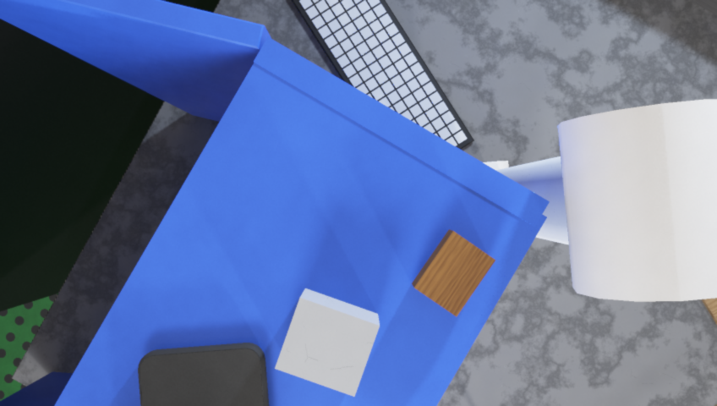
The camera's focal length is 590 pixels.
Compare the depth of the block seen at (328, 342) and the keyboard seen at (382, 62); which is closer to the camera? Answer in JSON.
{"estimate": "block"}
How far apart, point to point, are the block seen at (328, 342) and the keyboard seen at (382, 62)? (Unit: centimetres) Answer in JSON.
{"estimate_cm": 72.7}
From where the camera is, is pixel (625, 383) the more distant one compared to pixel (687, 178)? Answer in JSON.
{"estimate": true}
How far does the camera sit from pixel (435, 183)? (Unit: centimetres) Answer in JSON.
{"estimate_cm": 33.7}
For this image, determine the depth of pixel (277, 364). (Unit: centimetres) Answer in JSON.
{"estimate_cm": 30.7}
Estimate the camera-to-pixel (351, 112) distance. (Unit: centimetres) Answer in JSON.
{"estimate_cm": 33.7}
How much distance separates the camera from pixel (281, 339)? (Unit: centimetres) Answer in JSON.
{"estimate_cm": 33.8}
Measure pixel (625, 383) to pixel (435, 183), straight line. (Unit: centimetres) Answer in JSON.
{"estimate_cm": 82.5}
